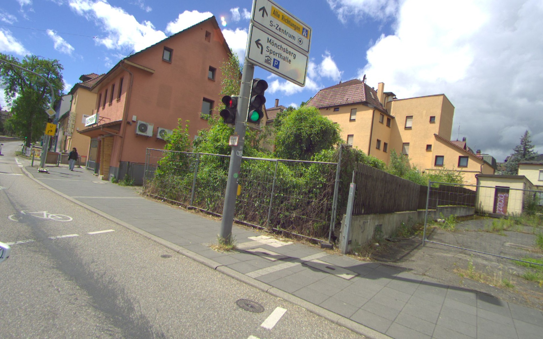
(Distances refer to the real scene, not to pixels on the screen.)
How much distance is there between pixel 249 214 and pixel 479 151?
55146 millimetres

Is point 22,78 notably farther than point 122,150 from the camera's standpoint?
Yes

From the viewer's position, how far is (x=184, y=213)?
8812 millimetres

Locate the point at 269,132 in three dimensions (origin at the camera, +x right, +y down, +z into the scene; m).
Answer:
(-0.15, -1.98, 12.76)

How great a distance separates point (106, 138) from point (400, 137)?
31446 millimetres

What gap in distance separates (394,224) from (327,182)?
428cm

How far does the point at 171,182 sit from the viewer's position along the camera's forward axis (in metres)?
10.9

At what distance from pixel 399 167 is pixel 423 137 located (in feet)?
44.0

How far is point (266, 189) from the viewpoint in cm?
790

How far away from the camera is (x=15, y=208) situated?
262 inches

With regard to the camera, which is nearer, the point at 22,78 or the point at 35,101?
the point at 35,101

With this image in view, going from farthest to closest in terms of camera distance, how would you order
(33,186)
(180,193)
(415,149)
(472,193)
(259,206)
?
1. (415,149)
2. (472,193)
3. (33,186)
4. (180,193)
5. (259,206)

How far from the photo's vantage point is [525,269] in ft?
23.3

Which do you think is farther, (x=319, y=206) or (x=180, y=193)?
(x=180, y=193)

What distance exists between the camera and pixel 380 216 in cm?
804

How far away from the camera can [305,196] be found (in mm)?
7115

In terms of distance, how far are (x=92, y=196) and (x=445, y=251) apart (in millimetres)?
11740

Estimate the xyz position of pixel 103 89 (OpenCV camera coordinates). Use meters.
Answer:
(-12.82, -6.40, 21.14)

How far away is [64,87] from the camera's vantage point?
42.2m

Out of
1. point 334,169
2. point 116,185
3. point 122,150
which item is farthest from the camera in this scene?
point 122,150

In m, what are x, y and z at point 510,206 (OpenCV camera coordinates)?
(17.32, 2.07, 20.35)

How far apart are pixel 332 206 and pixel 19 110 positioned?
152 feet

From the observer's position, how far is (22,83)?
3710 cm
